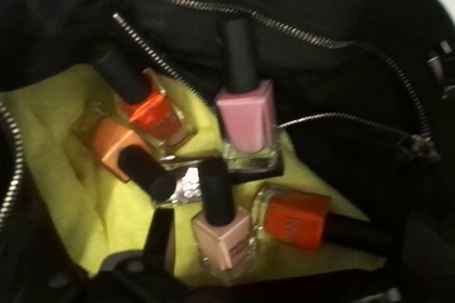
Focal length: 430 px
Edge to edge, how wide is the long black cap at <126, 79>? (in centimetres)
1.4 cm
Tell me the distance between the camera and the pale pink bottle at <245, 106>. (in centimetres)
21.4 cm
